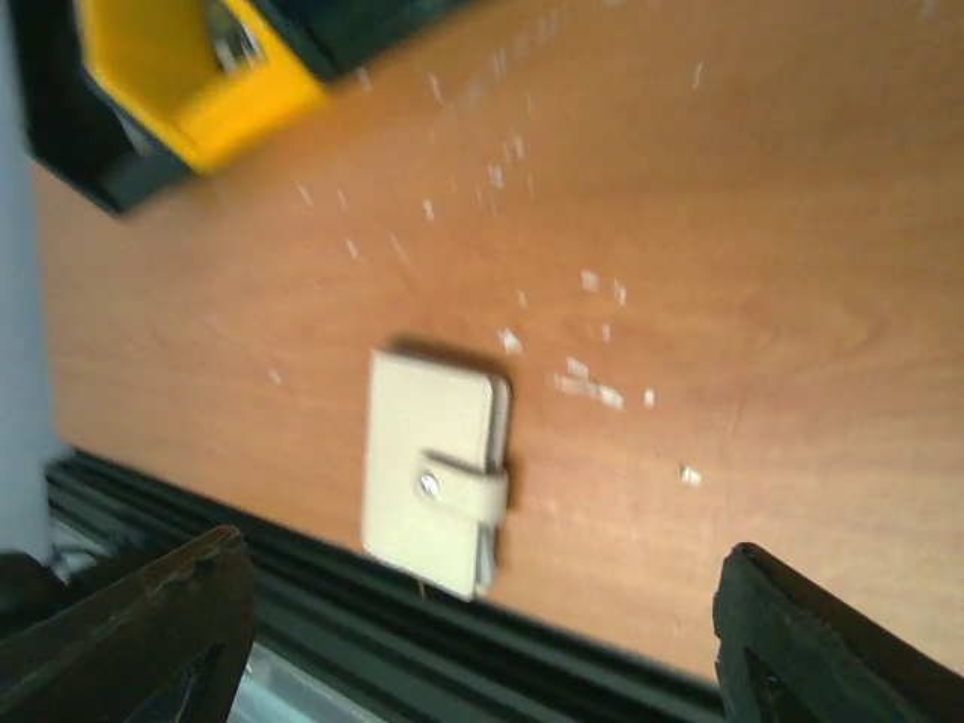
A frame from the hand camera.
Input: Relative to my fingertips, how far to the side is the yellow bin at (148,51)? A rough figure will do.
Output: It comes to 19cm left.
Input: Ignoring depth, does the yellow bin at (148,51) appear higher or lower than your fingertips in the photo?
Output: The yellow bin at (148,51) is higher in the photo.
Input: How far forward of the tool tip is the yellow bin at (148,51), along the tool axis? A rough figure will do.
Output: 29cm ahead.
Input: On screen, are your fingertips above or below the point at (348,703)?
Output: The fingertips appear above the point at (348,703) in the shot.
